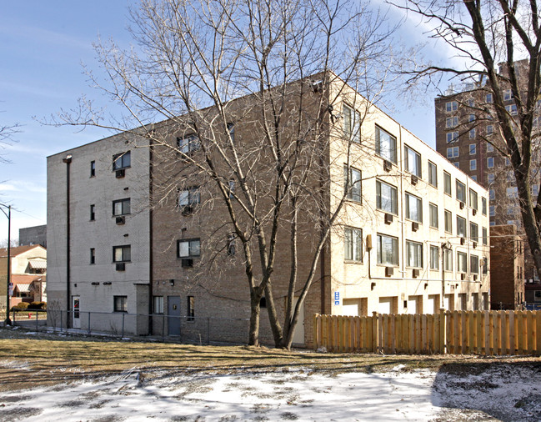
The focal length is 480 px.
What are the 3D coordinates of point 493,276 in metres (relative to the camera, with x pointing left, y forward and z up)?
(-23.14, 49.81, -6.80)

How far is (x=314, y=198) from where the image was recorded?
13.1 m

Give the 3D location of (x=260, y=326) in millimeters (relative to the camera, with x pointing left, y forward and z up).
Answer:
(425, 20344, -4902)

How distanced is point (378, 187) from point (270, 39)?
41.0ft

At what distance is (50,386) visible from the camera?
29.6ft

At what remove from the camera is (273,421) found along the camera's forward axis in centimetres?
664

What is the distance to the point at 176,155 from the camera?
56.3ft

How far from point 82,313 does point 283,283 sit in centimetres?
1485

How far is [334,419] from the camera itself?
6629mm

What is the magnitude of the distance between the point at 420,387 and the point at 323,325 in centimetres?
897

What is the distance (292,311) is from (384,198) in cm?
1076

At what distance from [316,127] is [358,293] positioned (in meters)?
9.59

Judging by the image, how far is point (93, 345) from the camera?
13.9 meters

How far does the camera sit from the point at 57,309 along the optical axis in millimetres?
30141

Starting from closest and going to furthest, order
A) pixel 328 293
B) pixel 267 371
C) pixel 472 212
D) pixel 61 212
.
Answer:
pixel 267 371 < pixel 328 293 < pixel 61 212 < pixel 472 212

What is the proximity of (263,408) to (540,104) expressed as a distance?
35.5ft

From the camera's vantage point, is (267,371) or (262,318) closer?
(267,371)

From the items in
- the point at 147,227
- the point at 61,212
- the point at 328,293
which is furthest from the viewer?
the point at 61,212

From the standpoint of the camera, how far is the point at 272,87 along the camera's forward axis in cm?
1430

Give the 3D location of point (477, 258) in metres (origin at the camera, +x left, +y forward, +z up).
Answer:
(-17.58, 40.75, -4.01)

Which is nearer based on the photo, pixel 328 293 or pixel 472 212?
pixel 328 293

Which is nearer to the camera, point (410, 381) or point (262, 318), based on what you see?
point (410, 381)

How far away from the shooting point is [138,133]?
13.1 meters
